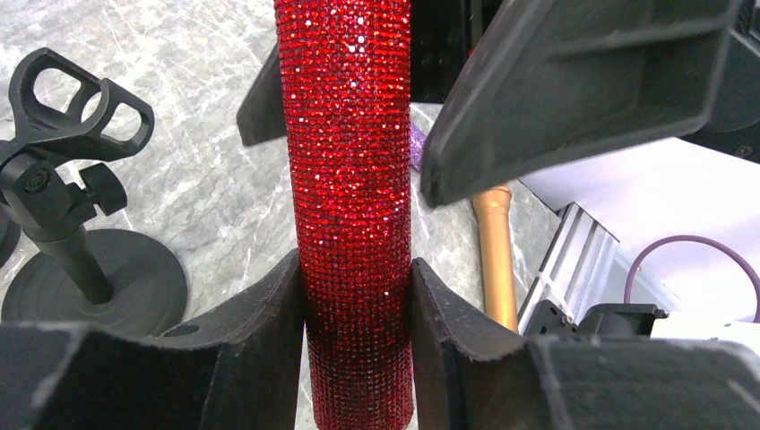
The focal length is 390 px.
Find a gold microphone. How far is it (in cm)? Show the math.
Pixel: (492, 202)
Edge pixels: (481, 260), (512, 258)
Size in the image = √((512 − 481)² + (260 − 258)²) = 31 px
True size ≈ 3.4 cm
Distance = focal length × true size ÷ size in the image = 390 × 3.4 ÷ 31 = 42.8 cm
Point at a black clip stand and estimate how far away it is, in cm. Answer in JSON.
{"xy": [104, 277], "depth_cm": 26.4}
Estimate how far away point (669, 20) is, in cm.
8.6
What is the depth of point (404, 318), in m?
0.13
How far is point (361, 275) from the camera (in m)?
0.11
